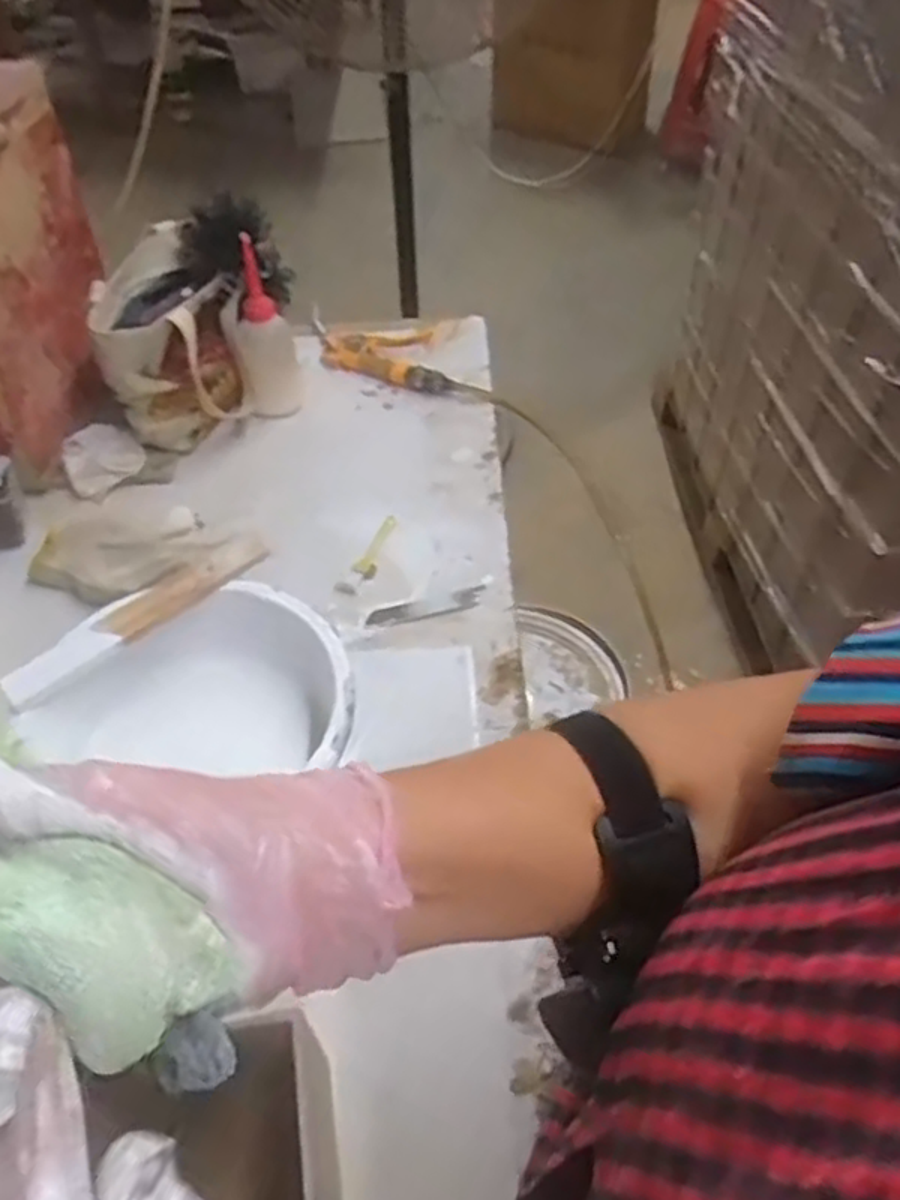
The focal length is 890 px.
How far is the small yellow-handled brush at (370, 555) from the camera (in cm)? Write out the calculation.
Opposite edges: (395, 519), (339, 593)
Actual size across the view ≈ 8.3 cm
Size in the image = sqrt((395 - 339)^2 + (593 - 519)^2) = 93 px
Depth = focal length * actual size / size in the image = 890 * 8.3 / 93 = 79.4 cm
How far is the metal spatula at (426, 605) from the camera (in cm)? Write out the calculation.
Opposite edges: (364, 623), (481, 594)
Actual size across the view ≈ 10.1 cm
Size in the image = sqrt((481 - 364)^2 + (623 - 594)^2) = 121 px
Depth = focal length * actual size / size in the image = 890 * 10.1 / 121 = 74.3 cm
